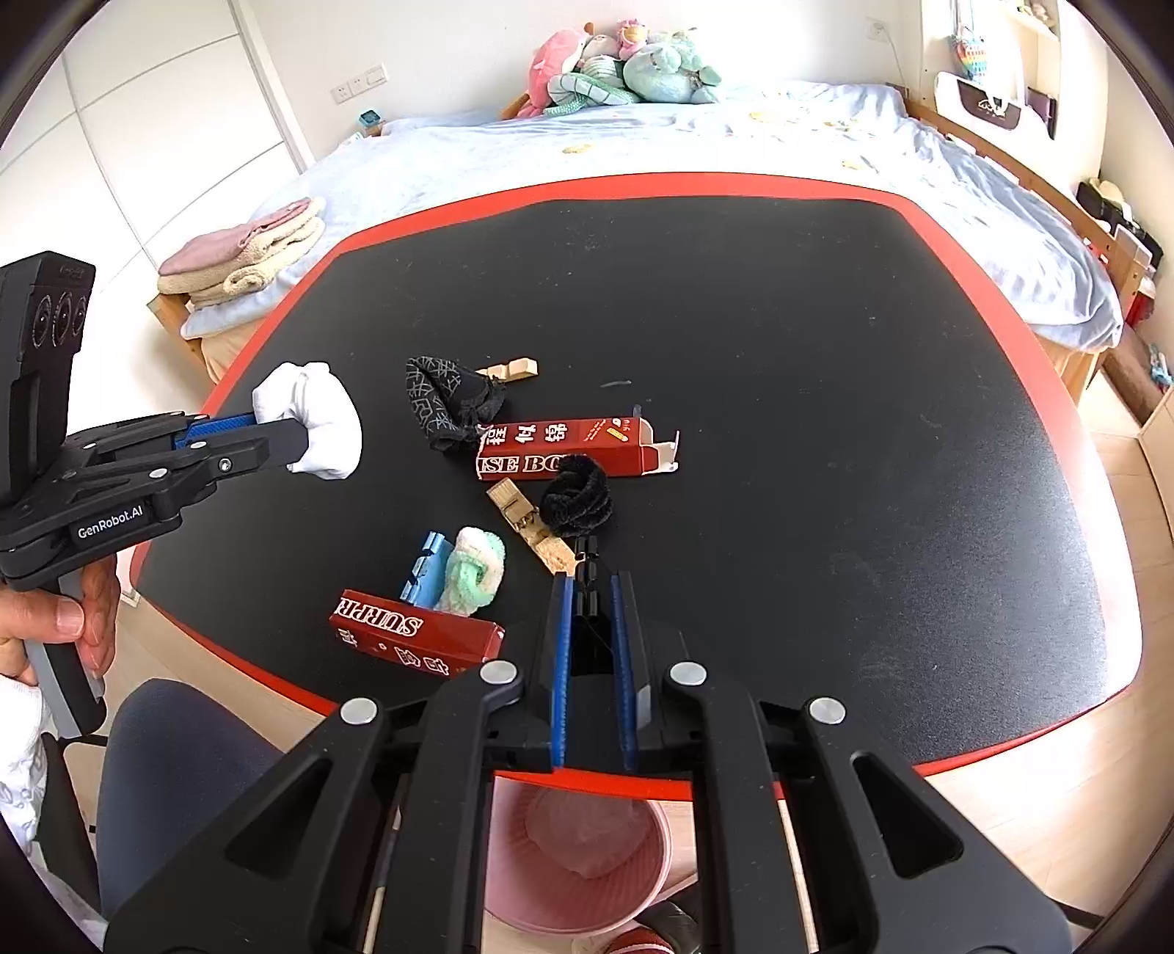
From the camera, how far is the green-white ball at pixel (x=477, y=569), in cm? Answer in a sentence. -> The green-white ball at pixel (x=477, y=569) sits 16.8 cm from the camera.
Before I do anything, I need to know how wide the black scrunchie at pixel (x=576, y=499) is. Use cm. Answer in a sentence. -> A grasp on the black scrunchie at pixel (x=576, y=499) requires a jaw opening of about 2.8 cm.
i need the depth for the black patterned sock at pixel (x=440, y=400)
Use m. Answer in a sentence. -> The range from the camera to the black patterned sock at pixel (x=440, y=400) is 0.190 m.
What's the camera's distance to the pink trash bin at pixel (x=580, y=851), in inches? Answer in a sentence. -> The distance from the camera to the pink trash bin at pixel (x=580, y=851) is 16.6 in.
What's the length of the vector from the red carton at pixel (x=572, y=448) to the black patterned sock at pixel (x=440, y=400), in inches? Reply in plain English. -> Straight-line distance, the red carton at pixel (x=572, y=448) to the black patterned sock at pixel (x=440, y=400): 2.4 in.
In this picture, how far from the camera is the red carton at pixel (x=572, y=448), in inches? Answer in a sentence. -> Looking through the camera, the red carton at pixel (x=572, y=448) is about 7.6 in away.
